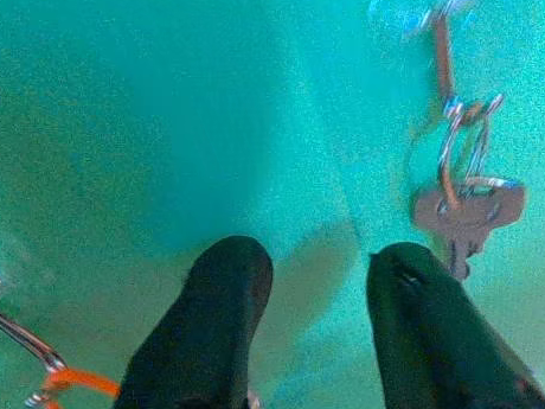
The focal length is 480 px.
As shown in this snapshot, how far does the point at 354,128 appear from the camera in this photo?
101 mm

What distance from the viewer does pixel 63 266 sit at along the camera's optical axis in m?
0.095

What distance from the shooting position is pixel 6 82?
0.076 m

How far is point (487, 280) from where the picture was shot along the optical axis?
5.65 inches

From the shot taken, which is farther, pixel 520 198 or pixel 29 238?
pixel 520 198

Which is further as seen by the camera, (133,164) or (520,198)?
(520,198)

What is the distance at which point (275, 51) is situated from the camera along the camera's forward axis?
8.8cm

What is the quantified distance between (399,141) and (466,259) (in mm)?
44

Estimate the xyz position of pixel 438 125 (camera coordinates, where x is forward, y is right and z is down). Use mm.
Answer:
(107, 37, -17)

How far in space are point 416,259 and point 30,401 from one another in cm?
8.9

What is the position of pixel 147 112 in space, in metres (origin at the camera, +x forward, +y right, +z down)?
(0.086, -0.022, -0.016)

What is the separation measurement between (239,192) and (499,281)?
93mm

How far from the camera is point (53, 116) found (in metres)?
0.081

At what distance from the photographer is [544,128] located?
12.0cm

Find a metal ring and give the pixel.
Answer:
(446, 167)

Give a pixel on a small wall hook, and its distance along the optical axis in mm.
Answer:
(441, 33), 97 mm

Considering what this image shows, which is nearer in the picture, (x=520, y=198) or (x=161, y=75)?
(x=161, y=75)

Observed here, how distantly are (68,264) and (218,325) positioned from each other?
0.040 meters

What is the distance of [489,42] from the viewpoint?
4.01 inches
